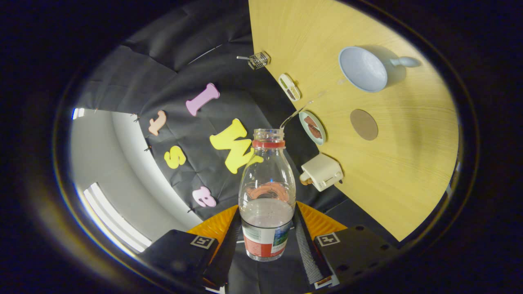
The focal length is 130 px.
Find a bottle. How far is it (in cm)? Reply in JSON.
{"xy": [267, 186], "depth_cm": 10.6}
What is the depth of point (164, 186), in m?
1.341
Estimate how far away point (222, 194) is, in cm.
106.5
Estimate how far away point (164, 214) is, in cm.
157.6
